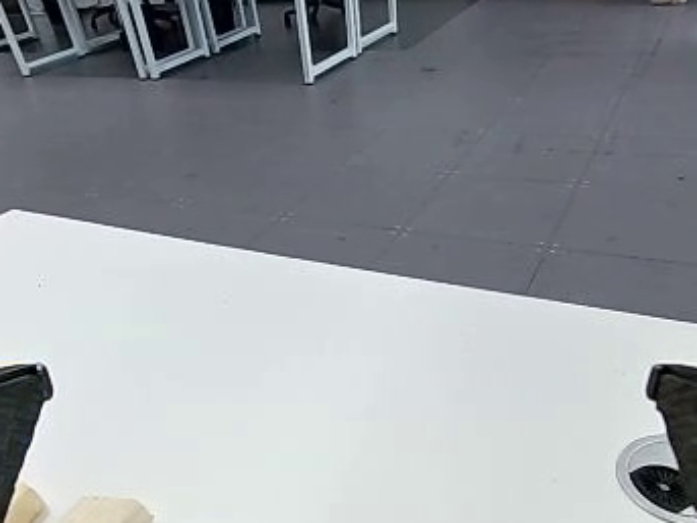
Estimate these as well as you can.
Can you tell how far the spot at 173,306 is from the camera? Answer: Approx. 492 mm.
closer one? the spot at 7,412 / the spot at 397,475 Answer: The spot at 7,412.
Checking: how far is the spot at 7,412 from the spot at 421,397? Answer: Approx. 303 mm.
